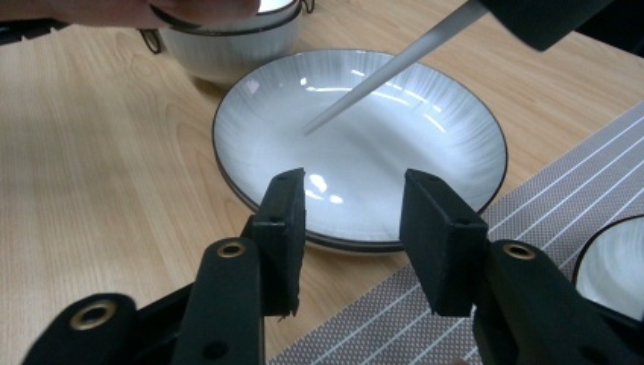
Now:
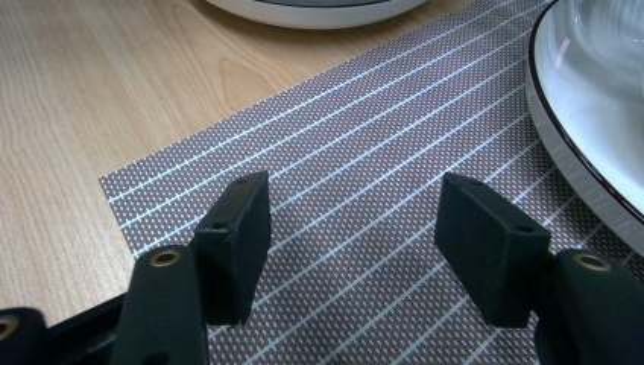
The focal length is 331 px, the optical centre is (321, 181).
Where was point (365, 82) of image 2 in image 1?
[409, 305]
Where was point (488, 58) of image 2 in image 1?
hidden
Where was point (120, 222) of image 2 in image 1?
out of view
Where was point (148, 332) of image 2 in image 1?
on the gripper
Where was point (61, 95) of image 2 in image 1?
hidden
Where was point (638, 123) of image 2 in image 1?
out of view
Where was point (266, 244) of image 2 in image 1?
on the gripper
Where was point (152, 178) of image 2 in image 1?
out of view
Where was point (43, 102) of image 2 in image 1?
hidden
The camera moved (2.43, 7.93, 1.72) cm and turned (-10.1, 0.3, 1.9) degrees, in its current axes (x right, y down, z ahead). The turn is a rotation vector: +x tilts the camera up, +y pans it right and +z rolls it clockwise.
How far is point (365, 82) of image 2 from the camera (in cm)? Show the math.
Match in image 1: (409, 305)
Lens distortion: small
Without the rotation = (409, 305) rotated by (10.1, -0.3, -1.9) degrees = (406, 239)
Disparity in y = 239 - 82 = 157 px
Pixels from centre = 239 - 181 = 58 px
Depth = (focal length · move down - pixels from centre · move ahead) / disparity = (331 · 7.93 - 58 · 1.72) / 157 = (2624.83 - 99.76) / 157 = 2525.07 / 157 = 16.1 cm
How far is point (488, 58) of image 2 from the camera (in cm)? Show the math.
Match in image 1: hidden, so can't triangulate
Estimated depth ≈ 17.3 cm
